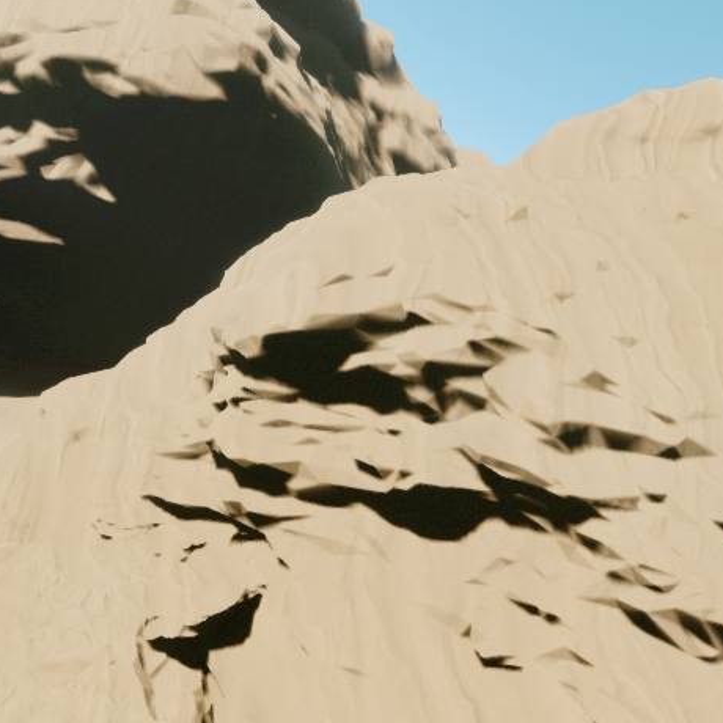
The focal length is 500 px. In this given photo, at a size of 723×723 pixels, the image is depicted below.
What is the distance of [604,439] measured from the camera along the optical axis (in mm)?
14317

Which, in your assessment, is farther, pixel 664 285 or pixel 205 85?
pixel 205 85

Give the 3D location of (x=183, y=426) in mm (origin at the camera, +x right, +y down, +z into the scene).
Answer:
(-7312, 2773, 21234)

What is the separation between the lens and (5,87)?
149ft

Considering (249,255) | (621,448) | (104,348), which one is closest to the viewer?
(621,448)

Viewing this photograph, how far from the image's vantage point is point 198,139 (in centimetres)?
5145

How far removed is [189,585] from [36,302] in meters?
41.7

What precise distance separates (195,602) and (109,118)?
45776 mm

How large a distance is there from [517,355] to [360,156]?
6820 centimetres

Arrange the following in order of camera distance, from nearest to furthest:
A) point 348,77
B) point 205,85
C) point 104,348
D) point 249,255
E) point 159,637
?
1. point 159,637
2. point 249,255
3. point 205,85
4. point 104,348
5. point 348,77

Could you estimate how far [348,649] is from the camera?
14353mm

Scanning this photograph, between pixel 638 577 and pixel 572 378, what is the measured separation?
19.0 feet

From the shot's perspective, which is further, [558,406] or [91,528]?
[91,528]

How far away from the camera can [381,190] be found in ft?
63.5

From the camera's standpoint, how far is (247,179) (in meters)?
56.9

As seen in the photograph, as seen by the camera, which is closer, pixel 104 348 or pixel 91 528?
pixel 91 528

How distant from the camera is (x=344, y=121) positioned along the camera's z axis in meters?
73.2

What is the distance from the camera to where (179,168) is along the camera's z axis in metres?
51.8

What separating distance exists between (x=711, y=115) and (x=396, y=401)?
2110cm

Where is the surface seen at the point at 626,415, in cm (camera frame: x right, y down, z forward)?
(775, 160, 1410)

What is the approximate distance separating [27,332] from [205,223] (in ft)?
63.7

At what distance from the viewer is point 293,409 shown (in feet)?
57.1

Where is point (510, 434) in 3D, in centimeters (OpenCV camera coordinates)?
(432, 214, 1415)
